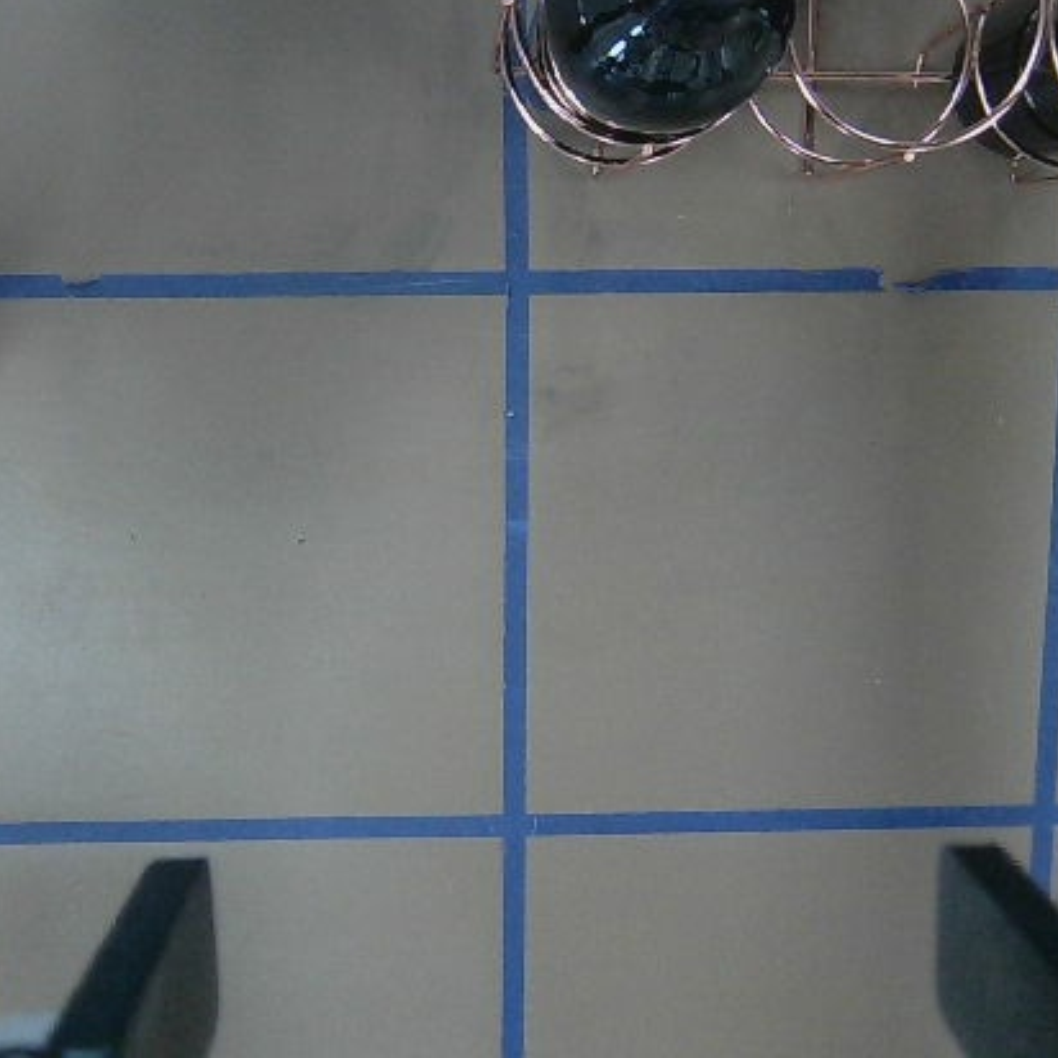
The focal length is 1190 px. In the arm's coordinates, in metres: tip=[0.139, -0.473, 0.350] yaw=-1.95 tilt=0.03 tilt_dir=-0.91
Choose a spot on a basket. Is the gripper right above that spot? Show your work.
Basket: pixel (887, 73)
Going straight down, the gripper lands at: (497, 521)
Offset right in the picture ≈ 0.164 m
Offset up in the picture ≈ 0.185 m
Picture right, in the arm's axes = (cos(yaw), sin(yaw)) = (cos(-1.95), sin(-1.95)) = (-0.370, -0.929)
Picture up, in the arm's axes = (-sin(yaw), cos(yaw)) = (0.929, -0.370)
Move = offset right · picture right + offset up · picture up = 0.164 · (-0.370, -0.929) + 0.185 · (0.929, -0.370) = (0.111, -0.221) m
Goal = tip + move = (0.139, -0.473) + (0.111, -0.221) = (0.250, -0.694) m
Distance to move = √(0.111² + (-0.221)²) = 0.247 m
Lined up (within 0.02 m)? 0.247 ≥ 0.02, so no
